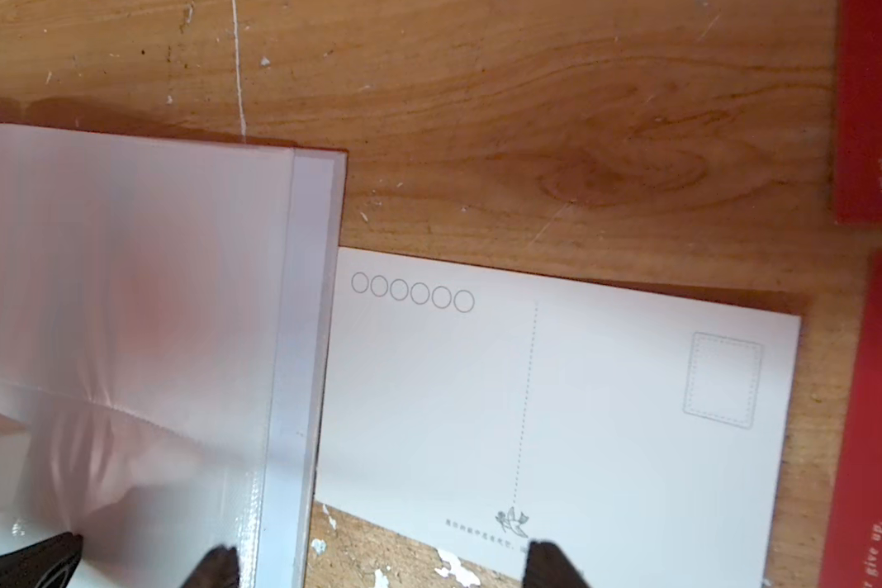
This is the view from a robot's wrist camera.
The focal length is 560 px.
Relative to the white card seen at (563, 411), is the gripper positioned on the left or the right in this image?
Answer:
Left.
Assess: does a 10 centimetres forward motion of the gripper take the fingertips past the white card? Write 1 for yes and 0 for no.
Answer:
1
